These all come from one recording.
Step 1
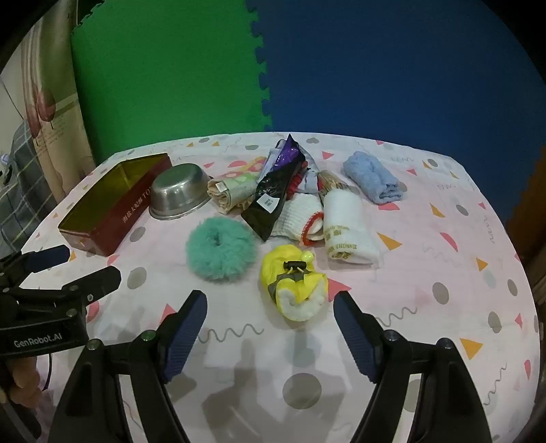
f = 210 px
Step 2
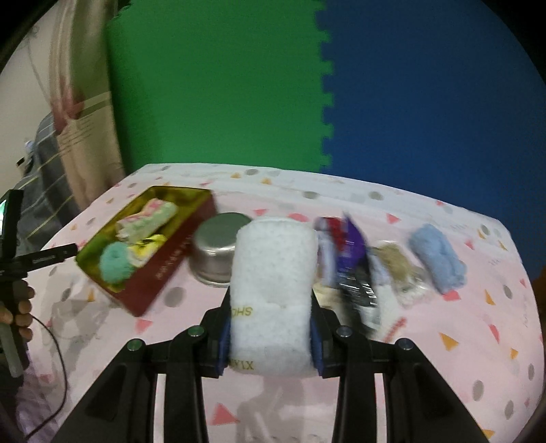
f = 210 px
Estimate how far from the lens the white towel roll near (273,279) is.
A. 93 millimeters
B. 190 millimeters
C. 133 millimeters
A
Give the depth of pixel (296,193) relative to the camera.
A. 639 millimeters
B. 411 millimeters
B
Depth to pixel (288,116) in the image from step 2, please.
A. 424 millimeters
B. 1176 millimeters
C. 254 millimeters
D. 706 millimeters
A
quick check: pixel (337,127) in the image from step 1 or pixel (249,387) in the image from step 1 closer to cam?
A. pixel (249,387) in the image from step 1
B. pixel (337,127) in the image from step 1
A
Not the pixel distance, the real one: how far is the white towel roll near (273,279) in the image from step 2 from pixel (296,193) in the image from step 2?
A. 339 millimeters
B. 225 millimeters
A
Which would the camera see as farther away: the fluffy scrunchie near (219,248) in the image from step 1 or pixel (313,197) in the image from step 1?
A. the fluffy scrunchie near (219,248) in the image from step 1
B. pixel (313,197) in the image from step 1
B
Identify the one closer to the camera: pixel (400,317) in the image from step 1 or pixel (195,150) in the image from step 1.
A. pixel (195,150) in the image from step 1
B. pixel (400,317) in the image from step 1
B
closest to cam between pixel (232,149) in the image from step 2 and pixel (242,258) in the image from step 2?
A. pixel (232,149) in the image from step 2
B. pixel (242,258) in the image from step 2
B
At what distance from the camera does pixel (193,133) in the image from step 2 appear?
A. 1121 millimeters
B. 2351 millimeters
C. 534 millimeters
C
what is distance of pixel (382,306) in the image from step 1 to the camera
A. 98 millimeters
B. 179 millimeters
B
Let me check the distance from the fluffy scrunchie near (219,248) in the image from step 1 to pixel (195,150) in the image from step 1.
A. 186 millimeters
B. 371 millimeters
B
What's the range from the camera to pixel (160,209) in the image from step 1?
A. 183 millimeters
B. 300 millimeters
B
